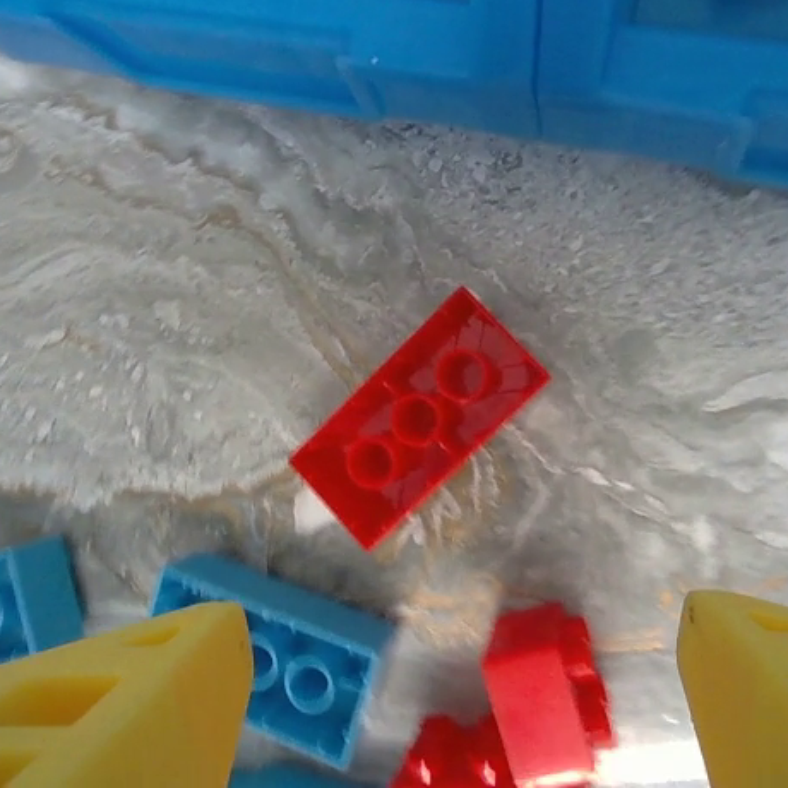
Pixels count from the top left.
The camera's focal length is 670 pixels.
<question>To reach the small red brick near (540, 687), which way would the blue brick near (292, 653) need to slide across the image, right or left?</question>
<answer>right</answer>
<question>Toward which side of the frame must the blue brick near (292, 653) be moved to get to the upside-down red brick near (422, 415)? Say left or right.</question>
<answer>right</answer>
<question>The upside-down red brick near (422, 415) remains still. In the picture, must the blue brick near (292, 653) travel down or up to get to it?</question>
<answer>up</answer>
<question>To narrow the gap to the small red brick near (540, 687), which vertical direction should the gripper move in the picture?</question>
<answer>down</answer>
